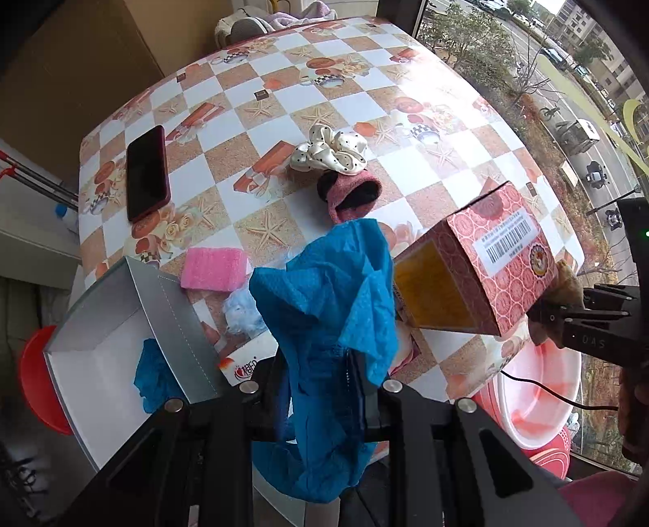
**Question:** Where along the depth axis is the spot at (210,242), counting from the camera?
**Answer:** Maybe 27.0 cm.

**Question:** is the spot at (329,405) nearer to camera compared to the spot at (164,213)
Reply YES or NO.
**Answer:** YES.

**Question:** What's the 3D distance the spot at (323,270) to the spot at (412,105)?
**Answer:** 37.1 cm or so.

